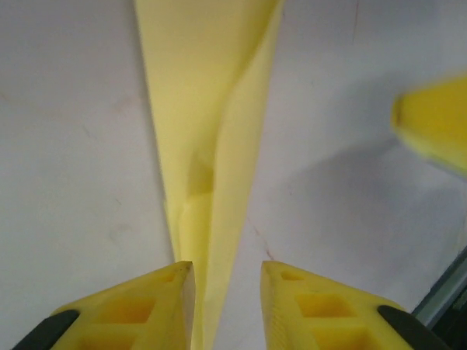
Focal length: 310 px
| the yellow paper at (x=209, y=28) left-right offset from the jaws | left: 0.8 cm |
| forward distance from fingertips along the approach axis to the yellow paper at (x=209, y=28) | 8.6 cm |
